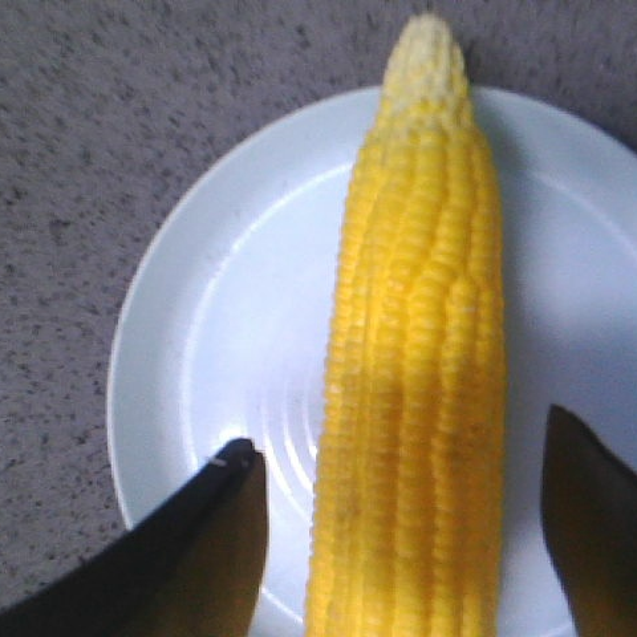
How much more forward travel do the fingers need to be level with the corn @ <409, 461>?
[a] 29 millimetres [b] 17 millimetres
a
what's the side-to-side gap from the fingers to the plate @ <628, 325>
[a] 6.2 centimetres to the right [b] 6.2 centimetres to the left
a
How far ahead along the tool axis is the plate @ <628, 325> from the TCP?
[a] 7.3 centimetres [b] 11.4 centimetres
a
